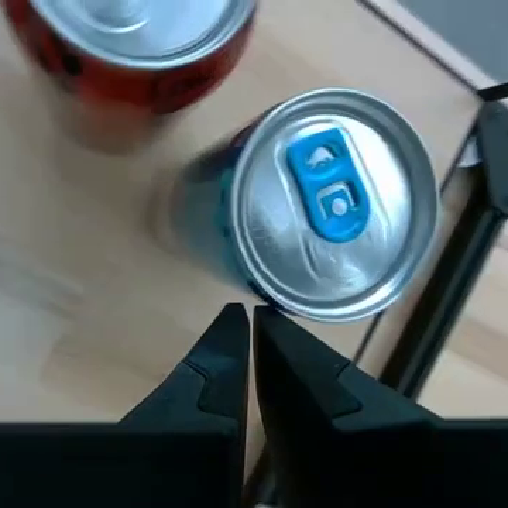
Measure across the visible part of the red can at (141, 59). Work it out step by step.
Physical size ~ 5.0 cm
Edge pixels: (34, 59), (239, 59)
Apparent size = 239 - 34 = 205 px
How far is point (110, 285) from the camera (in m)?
0.271
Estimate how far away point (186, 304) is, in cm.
23.6
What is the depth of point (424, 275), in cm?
31.4
